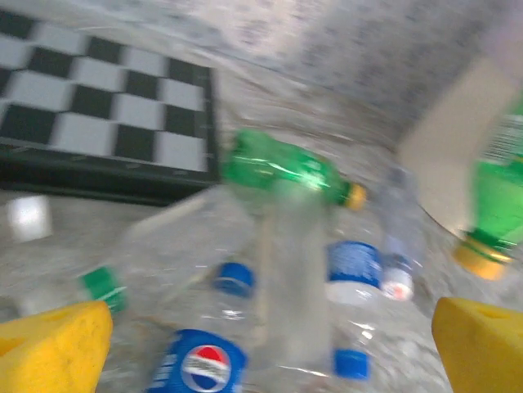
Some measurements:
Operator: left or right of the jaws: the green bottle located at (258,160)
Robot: left
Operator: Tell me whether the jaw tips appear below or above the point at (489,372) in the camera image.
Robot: above
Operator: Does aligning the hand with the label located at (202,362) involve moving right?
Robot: no
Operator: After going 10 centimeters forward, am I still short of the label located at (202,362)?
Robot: no
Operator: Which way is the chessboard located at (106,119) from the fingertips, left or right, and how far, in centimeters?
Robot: left by 14.5 centimeters
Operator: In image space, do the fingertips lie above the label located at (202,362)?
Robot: yes
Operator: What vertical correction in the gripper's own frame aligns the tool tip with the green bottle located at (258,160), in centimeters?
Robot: down by 3.5 centimeters
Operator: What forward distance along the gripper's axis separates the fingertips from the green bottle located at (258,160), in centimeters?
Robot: 24.1 centimeters
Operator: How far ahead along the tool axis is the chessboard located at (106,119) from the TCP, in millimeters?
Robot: 215 millimeters
